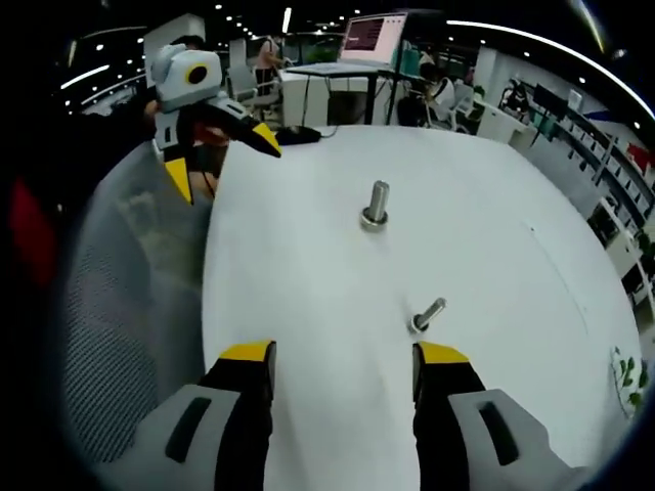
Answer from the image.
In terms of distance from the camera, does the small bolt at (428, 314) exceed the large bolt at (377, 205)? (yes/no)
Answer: No.
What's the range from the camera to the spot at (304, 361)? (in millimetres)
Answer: 178 mm.
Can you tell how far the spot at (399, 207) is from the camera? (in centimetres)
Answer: 32.0 cm.
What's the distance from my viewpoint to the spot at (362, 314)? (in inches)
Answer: 8.3 in.
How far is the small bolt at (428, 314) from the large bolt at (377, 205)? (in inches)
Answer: 5.6 in.
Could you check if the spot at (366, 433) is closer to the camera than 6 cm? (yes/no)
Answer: No.
